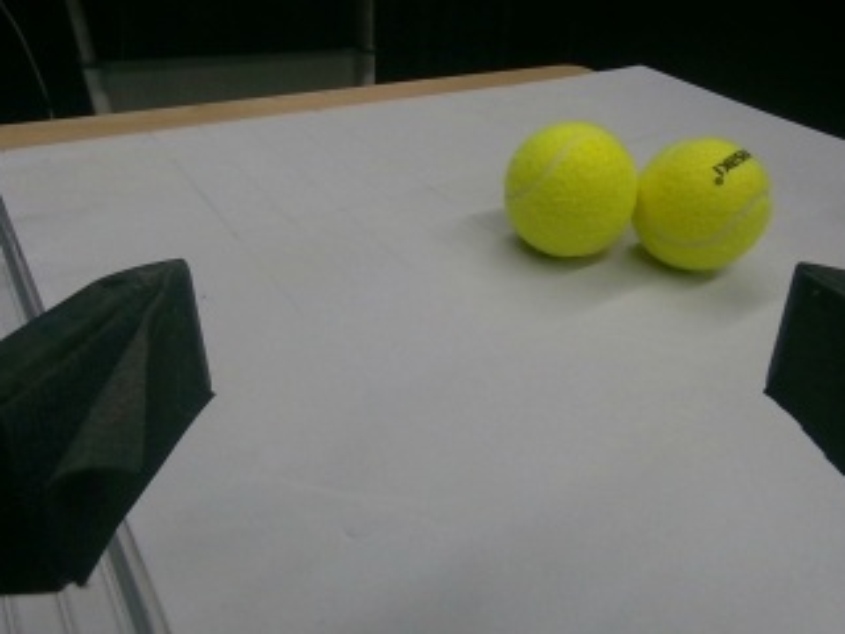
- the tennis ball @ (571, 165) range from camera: 26 cm
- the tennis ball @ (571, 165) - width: 6 cm
